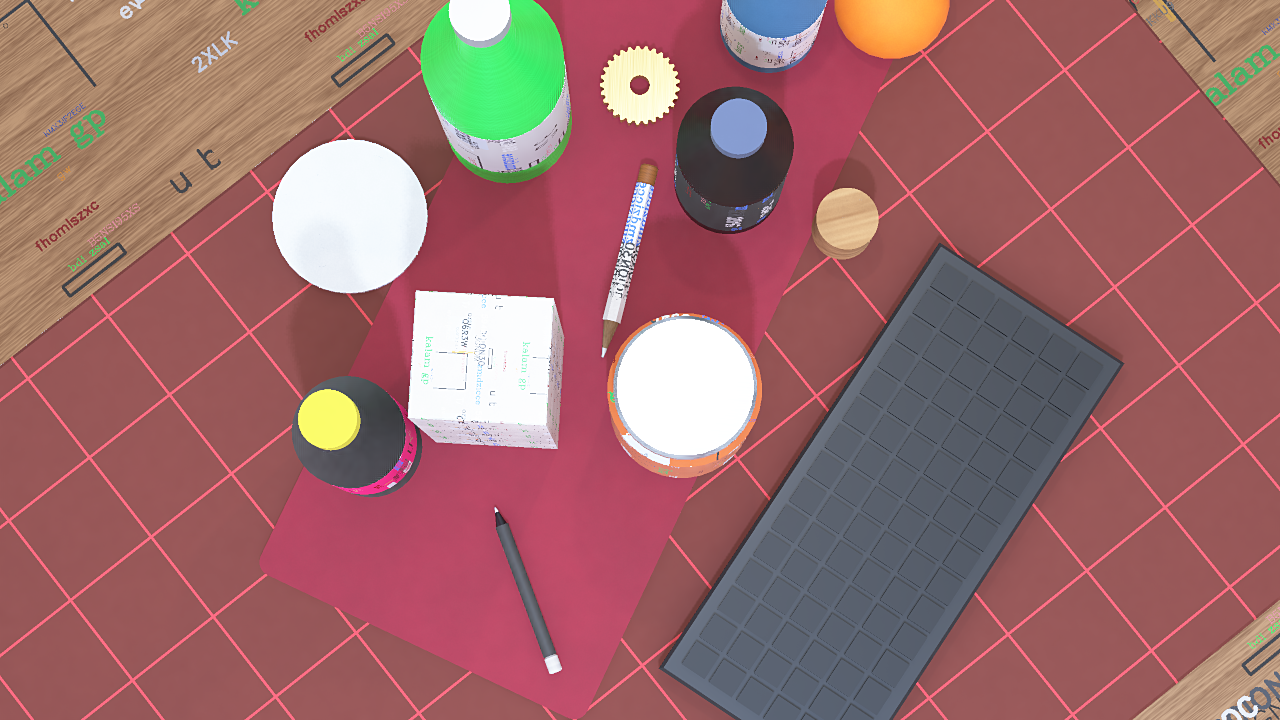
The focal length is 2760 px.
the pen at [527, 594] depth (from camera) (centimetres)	162
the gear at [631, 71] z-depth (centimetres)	165
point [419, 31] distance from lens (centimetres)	252
